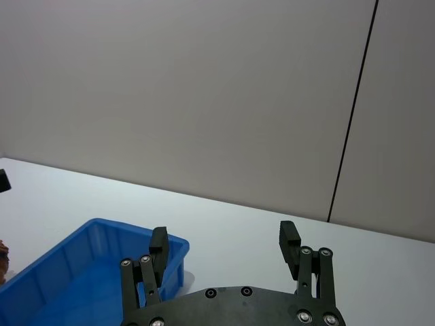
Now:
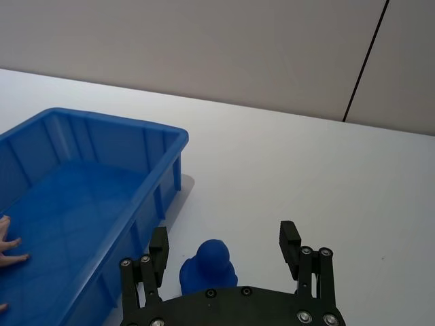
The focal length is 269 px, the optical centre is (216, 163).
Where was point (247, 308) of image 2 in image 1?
on the gripper
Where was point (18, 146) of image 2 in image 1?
[69, 250]
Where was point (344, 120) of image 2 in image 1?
[328, 220]
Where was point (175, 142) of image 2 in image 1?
[179, 251]
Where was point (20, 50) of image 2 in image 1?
[72, 156]
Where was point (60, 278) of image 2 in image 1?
out of view
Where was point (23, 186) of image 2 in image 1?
[67, 279]
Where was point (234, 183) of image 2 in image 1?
[226, 280]
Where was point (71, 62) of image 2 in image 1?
[109, 166]
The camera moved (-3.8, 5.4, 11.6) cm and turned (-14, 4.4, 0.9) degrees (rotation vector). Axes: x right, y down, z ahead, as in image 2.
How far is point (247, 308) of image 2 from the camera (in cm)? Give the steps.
Match in image 1: it moves with the camera, so can't triangulate
Depth ≈ 10.4 cm
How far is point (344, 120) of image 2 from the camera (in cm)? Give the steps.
Match in image 1: (328, 220)
Lens distortion: small
Corrected for the turn = (328, 220) rotated by (14, -4.4, -0.9) degrees = (303, 151)
Shift in x = 303 − 344 = -41 px
Pixels from centre = 303 − 216 = 87 px
Depth = (focal length × move right − pixels from centre × move ahead) ÷ shift = (269 × (-3.8) − 87 × 11.6) ÷ (-41) = (-1022.2 − 1009.2) ÷ (-41) = -2031.4 ÷ (-41) = 49.5 cm
